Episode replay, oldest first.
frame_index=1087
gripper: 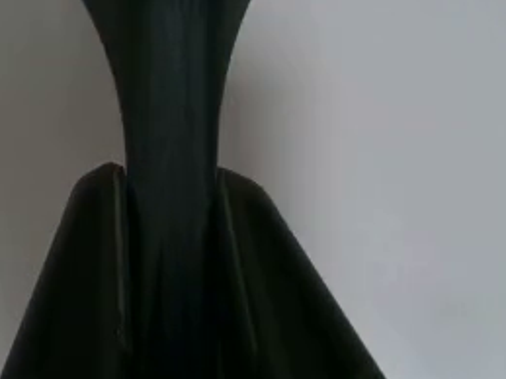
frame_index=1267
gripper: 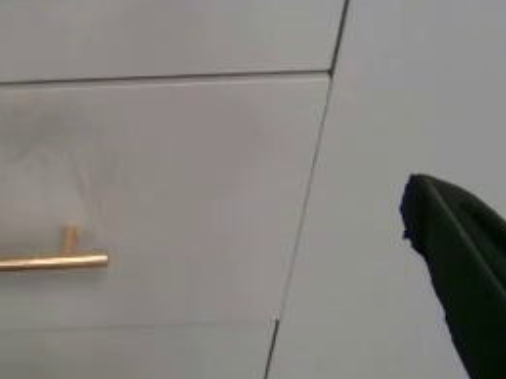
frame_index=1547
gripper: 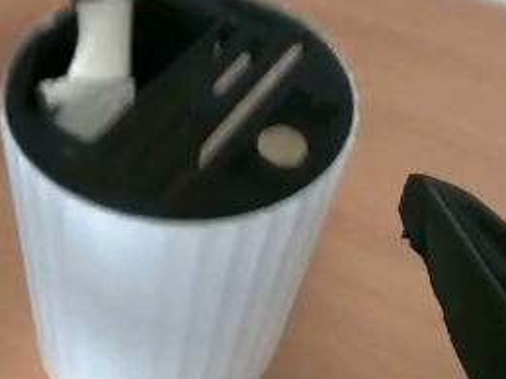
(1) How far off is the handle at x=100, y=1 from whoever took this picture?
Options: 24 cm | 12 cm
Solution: 24 cm
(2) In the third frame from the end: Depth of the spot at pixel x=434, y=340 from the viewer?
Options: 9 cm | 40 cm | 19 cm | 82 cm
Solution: 19 cm
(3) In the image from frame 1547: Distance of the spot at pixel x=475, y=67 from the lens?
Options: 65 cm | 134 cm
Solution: 65 cm
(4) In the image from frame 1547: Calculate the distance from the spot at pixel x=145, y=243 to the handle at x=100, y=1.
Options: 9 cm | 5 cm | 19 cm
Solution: 9 cm
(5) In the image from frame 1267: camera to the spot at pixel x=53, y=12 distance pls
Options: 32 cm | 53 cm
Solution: 32 cm
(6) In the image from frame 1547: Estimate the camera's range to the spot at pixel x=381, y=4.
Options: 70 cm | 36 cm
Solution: 70 cm
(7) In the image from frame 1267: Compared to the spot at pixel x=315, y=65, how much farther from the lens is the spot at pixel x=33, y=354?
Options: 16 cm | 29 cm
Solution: 16 cm
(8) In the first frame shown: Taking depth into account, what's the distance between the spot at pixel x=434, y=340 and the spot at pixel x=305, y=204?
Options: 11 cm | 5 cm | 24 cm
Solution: 5 cm
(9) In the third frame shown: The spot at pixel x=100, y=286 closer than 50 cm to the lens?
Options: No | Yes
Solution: Yes
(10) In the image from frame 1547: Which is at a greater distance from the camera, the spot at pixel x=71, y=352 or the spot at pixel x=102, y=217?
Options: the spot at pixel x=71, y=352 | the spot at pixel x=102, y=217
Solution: the spot at pixel x=71, y=352
